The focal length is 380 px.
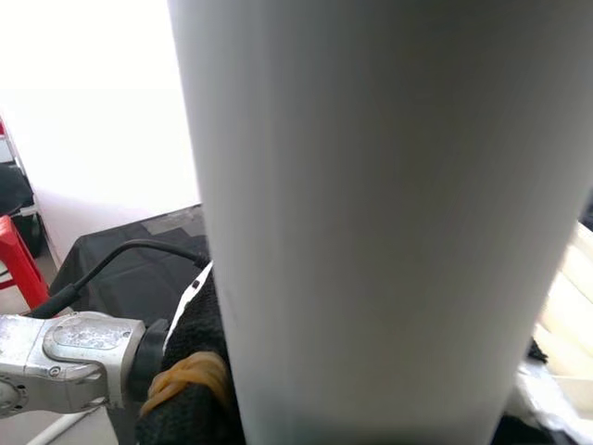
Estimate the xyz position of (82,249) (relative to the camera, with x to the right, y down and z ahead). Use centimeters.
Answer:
(-34.7, 5.4, 60.6)

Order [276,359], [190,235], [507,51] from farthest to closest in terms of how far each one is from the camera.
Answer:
1. [190,235]
2. [276,359]
3. [507,51]

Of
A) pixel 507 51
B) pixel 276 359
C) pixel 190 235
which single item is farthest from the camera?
pixel 190 235

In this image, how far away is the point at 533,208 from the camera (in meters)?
0.05

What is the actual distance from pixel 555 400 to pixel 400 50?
2.64 inches

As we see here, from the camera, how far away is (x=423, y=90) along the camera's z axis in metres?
0.04

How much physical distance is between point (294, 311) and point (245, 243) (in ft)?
0.04

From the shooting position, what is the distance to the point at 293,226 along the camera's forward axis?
0.168 feet

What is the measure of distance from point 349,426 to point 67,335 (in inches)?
9.58

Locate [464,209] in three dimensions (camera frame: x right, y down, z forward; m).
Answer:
(0.021, -0.001, 0.046)

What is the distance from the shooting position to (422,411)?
6.2 centimetres

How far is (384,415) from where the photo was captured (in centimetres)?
6.2

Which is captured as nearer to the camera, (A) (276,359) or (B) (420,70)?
(B) (420,70)

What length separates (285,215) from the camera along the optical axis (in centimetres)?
5.1

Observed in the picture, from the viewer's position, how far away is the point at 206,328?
2.88 inches

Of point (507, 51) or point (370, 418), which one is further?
point (370, 418)

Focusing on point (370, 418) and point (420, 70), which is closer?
point (420, 70)

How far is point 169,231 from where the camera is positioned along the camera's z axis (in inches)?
26.25

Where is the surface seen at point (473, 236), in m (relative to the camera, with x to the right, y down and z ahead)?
(0.023, 0.003, 0.048)

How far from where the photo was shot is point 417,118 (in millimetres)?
43

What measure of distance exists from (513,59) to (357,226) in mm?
26

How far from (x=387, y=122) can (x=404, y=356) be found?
3.5cm
